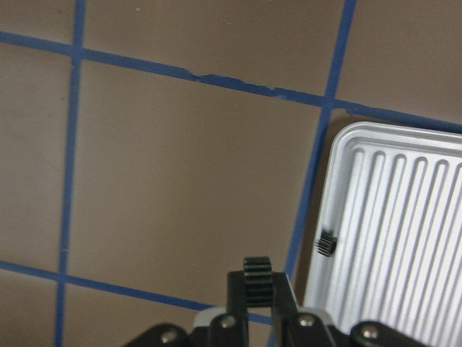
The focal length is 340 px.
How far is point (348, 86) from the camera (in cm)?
30.8
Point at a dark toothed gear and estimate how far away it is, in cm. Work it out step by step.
Pixel: (257, 267)
Edge pixels: (258, 256), (258, 306)
Size in the image = 306 - 256 = 50 px
Actual size ≈ 2.1 cm
Depth = focal length * actual size / size in the image = 340 * 2.1 / 50 = 14.3 cm
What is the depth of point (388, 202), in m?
0.328
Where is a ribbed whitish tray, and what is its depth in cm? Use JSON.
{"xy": [392, 209], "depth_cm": 32.9}
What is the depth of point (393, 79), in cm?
30.4
